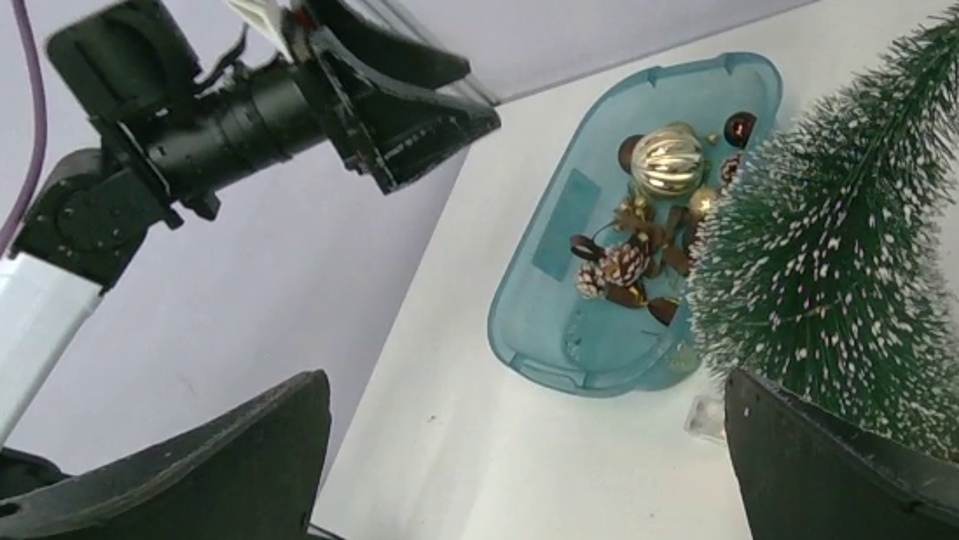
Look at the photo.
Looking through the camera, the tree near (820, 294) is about 21.6 centimeters away.
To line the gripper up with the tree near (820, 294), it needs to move 9.3 centimeters right.
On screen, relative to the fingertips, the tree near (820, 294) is higher.
